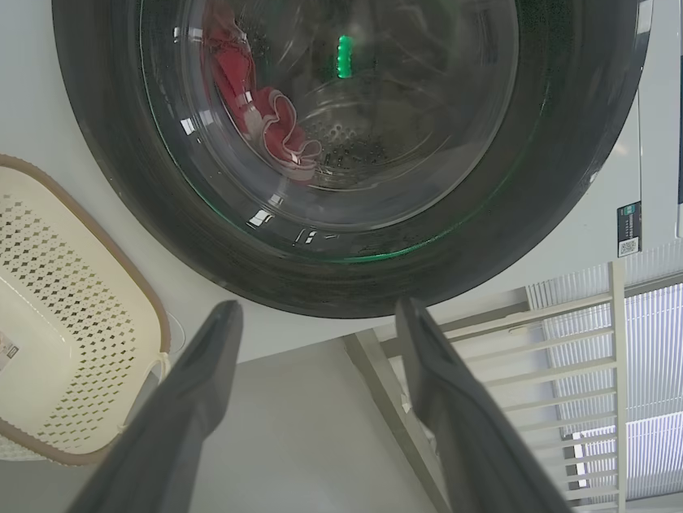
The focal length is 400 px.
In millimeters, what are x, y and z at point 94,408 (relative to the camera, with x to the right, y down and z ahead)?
(-282, 174, 437)

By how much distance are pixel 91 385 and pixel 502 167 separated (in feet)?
1.71

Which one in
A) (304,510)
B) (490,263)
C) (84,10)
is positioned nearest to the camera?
(84,10)

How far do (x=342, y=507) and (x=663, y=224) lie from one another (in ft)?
3.33

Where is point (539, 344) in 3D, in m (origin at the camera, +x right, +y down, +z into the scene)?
(0.696, 0.309, 1.456)

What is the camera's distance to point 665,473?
1974 millimetres

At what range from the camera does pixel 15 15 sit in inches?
13.05

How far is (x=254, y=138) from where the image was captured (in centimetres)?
47.6

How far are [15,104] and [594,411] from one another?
195.4cm

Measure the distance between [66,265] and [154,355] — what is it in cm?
15.5

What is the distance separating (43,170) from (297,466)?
0.82m

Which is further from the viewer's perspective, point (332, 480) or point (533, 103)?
point (332, 480)

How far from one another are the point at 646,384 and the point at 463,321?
2.789 feet

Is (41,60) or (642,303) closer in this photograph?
(41,60)

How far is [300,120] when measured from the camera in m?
0.47

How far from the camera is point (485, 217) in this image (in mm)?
385

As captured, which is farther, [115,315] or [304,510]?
[304,510]

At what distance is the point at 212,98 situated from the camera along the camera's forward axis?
0.41 meters

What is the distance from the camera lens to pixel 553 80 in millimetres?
324

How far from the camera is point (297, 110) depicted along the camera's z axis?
0.46m

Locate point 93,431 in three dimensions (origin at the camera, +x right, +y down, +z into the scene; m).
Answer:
(-0.264, 0.187, 0.407)

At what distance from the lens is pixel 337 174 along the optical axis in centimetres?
46.7

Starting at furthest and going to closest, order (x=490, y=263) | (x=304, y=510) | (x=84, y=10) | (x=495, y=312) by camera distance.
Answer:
(x=495, y=312)
(x=304, y=510)
(x=490, y=263)
(x=84, y=10)
